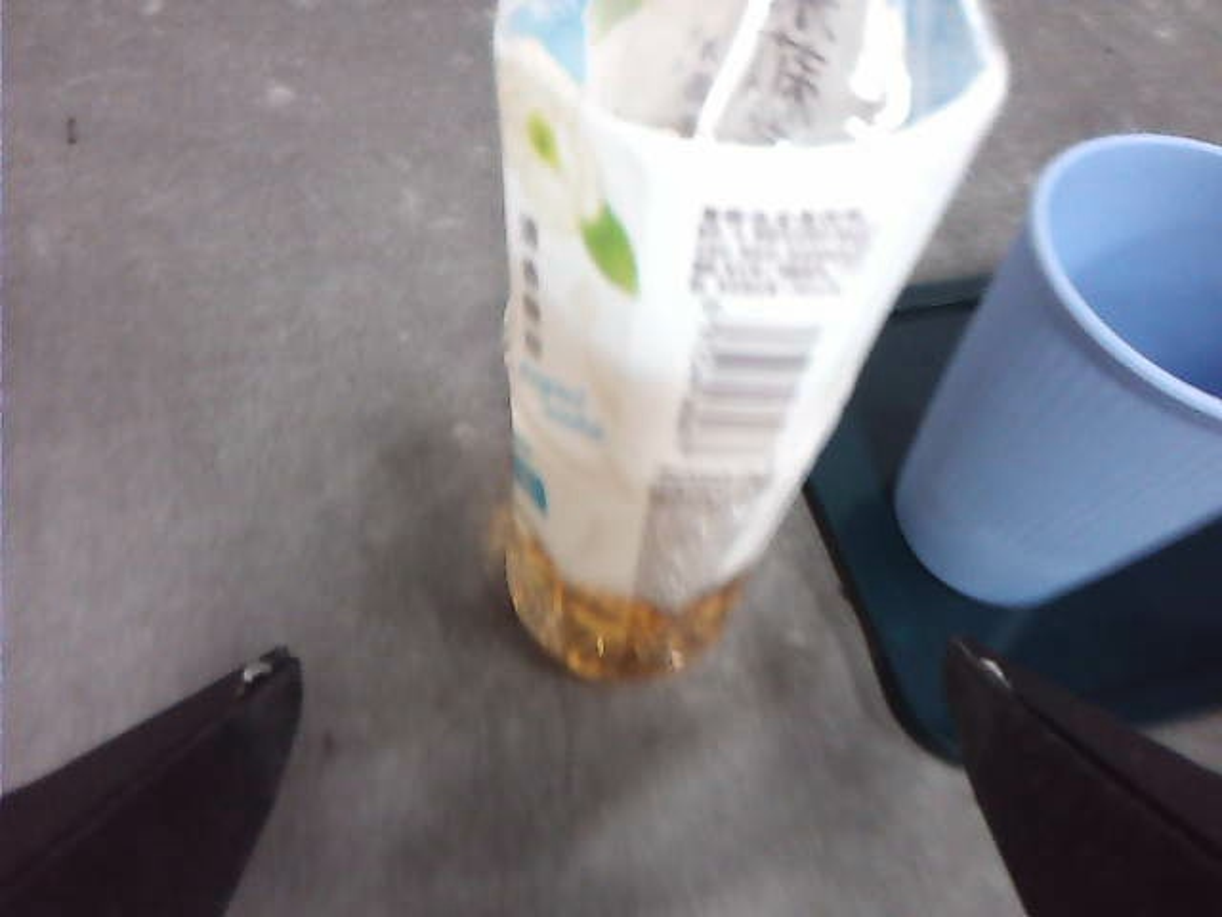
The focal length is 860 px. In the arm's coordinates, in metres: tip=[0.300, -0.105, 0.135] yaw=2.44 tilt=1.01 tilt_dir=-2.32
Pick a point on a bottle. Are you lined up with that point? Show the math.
Bottle: pixel (709, 344)
Going straight down, the gripper lands at: (599, 857)
Offset right in the image: about 0.008 m
Offset up in the image: about 0.032 m
Image right, in the arm's axes = (cos(yaw), sin(yaw)) = (cos(2.44), sin(2.44)) = (-0.764, 0.645)
Image up, in the arm's axes = (-sin(yaw), cos(yaw)) = (-0.645, -0.764)
Move = offset right * image right + offset up * image up = 0.008 * (-0.764, 0.645) + 0.032 * (-0.645, -0.764) = (-0.027, -0.019) m
Target = tip + move = (0.300, -0.105) + (-0.027, -0.019) = (0.273, -0.124) m
Length of the move = sqrt((-0.027)^2 + (-0.019)^2) = 0.033 m
Lined up (within 0.02 m)? 0.033 >= 0.02, so no
